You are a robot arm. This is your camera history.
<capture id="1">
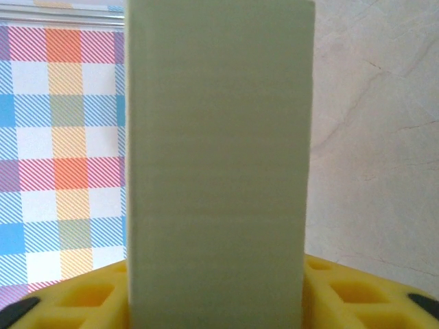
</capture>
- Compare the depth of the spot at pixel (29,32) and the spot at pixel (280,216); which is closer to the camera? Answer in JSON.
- {"answer": "spot at pixel (280,216)"}
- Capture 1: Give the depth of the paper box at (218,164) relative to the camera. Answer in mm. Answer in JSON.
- {"answer_mm": 63}
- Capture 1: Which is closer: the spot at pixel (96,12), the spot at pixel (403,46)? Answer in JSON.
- {"answer": "spot at pixel (403,46)"}
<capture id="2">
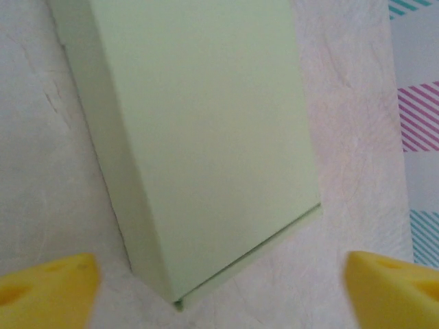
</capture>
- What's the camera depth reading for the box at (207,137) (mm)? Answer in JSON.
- {"answer_mm": 102}
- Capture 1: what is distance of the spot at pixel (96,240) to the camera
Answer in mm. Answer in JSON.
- {"answer_mm": 750}
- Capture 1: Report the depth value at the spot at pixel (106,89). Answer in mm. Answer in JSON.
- {"answer_mm": 749}
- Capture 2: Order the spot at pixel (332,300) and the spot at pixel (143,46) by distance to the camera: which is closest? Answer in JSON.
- {"answer": "spot at pixel (143,46)"}
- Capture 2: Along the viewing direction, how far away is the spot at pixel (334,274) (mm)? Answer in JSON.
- {"answer_mm": 247}
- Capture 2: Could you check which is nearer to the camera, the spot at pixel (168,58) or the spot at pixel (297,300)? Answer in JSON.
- {"answer": "spot at pixel (168,58)"}
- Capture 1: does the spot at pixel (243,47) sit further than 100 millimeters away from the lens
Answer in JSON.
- {"answer": false}
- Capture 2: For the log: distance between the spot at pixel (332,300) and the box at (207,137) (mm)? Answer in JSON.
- {"answer_mm": 227}
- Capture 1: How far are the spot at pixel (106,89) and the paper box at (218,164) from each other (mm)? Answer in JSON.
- {"answer_mm": 782}
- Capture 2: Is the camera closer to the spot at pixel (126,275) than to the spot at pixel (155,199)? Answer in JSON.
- {"answer": false}
